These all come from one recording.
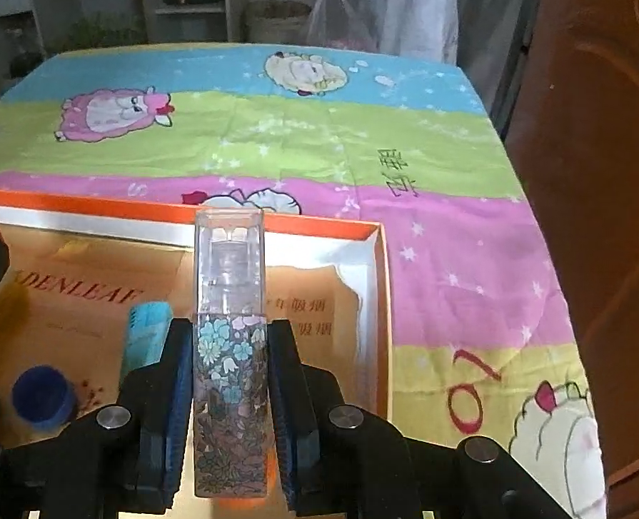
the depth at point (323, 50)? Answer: 47.9cm
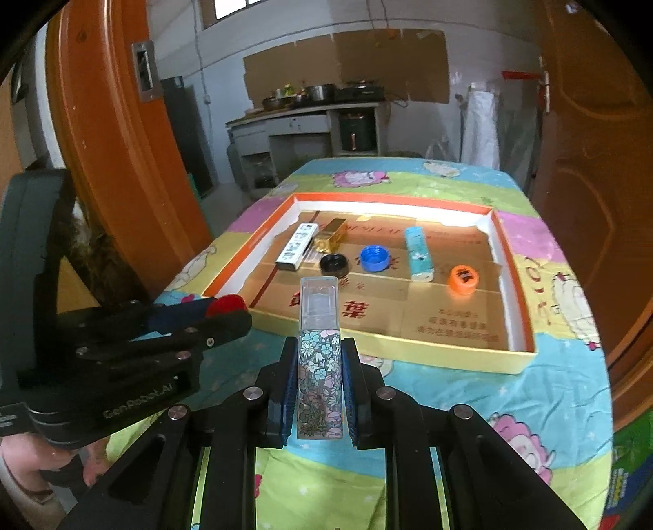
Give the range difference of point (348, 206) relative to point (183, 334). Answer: 24.8cm
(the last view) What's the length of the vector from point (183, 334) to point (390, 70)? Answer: 220.0cm
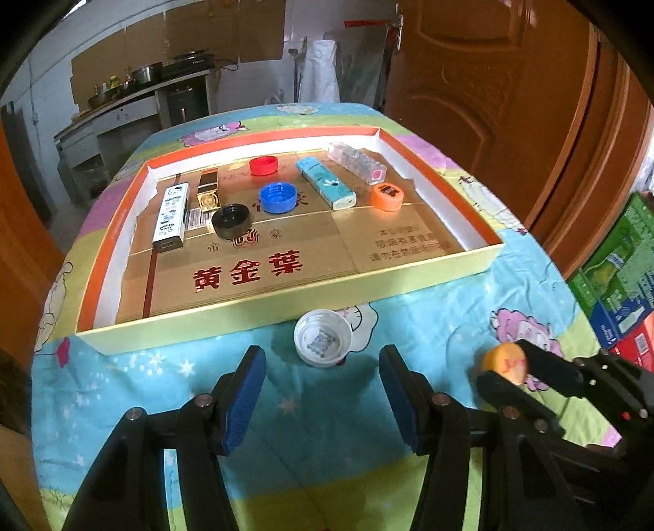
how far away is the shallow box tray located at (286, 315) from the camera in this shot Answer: 13.5cm
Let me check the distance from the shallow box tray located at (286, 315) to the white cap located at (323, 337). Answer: 2.4cm
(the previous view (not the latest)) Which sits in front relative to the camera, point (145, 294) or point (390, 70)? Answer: point (145, 294)
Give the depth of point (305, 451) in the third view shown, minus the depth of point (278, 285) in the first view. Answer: -13.9cm
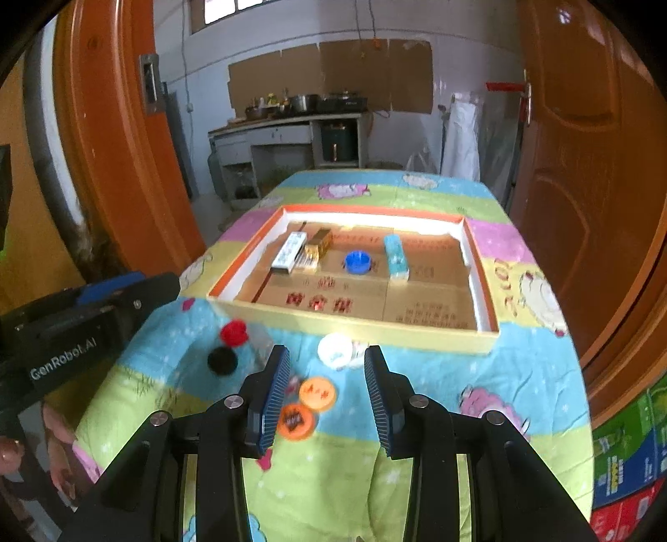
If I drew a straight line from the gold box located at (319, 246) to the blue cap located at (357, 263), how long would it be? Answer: 5.6cm
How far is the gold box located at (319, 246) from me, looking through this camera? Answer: 32.8cm
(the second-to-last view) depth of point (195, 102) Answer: 111.3cm
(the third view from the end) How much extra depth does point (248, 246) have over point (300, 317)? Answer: 17.3cm
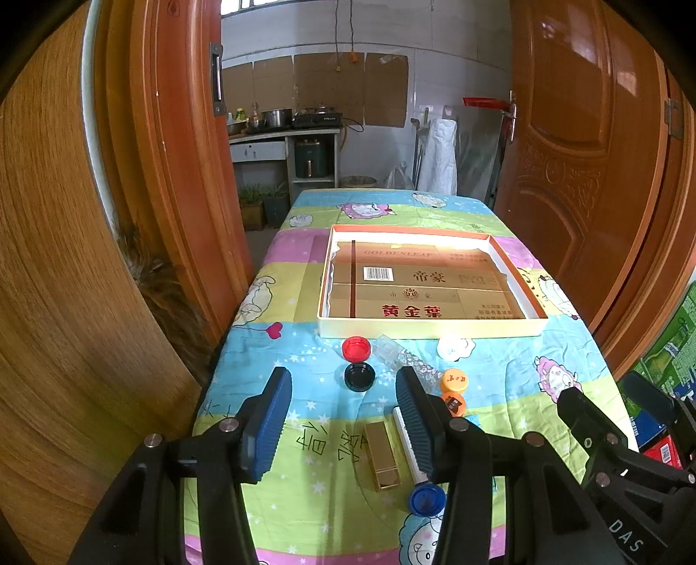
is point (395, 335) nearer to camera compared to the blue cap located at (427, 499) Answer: no
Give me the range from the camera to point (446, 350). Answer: 28.4cm
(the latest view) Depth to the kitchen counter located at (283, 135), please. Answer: 142.3cm
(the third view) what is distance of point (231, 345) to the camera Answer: 13.2cm
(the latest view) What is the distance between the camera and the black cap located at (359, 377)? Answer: 25.3cm
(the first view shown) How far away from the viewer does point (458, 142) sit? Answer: 36.5cm
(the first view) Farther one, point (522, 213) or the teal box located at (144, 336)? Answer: point (522, 213)
